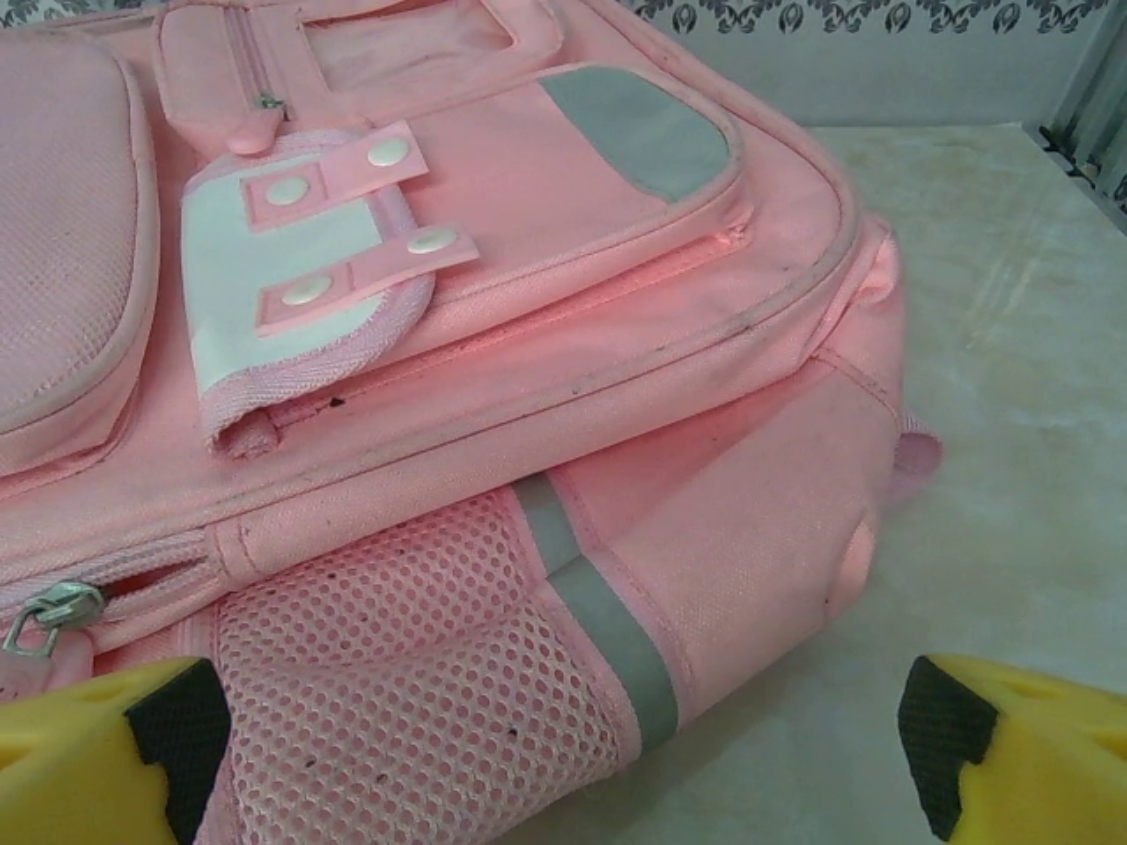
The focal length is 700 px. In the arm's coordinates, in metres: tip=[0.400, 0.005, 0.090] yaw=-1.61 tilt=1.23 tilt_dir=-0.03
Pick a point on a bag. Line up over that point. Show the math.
Bag: pixel (506, 435)
Where the gripper would land: below the image
Error right in the image ≈ -0.014 m
Error up in the image ≈ 0.068 m
Image right, in the arm's axes = (cos(yaw), sin(yaw)) = (cos(-1.61), sin(-1.61)) = (-0.039, -0.999)
Image up, in the arm's axes = (-sin(yaw), cos(yaw)) = (0.999, -0.039)
Move = error right × image right + error up × image up = -0.014 × (-0.039, -0.999) + 0.068 × (0.999, -0.039) = (0.068, 0.011) m
Target = tip + move = (0.400, 0.005) + (0.068, 0.011) = (0.468, 0.016) m
Length of the move = √(0.068² + 0.011²) = 0.069 m
Lined up already (within 0.02 m)? 0.069 ≥ 0.02, so no
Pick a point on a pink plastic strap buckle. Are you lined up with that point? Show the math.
Pink plastic strap buckle: pixel (279, 198)
Where the gripper would land: below the image
Error right in the image ≈ -0.084 m
Error up in the image ≈ 0.153 m
Image right, in the arm's axes = (cos(yaw), sin(yaw)) = (cos(-1.61), sin(-1.61)) = (-0.039, -0.999)
Image up, in the arm's axes = (-sin(yaw), cos(yaw)) = (0.999, -0.039)
Move = error right × image right + error up × image up = -0.084 × (-0.039, -0.999) + 0.153 × (0.999, -0.039) = (0.156, 0.078) m
Target = tip + move = (0.400, 0.005) + (0.156, 0.078) = (0.556, 0.083) m
Length of the move = √(0.156² + 0.078²) = 0.174 m
Lined up (within 0.02 m)? 0.174 ≥ 0.02, so no
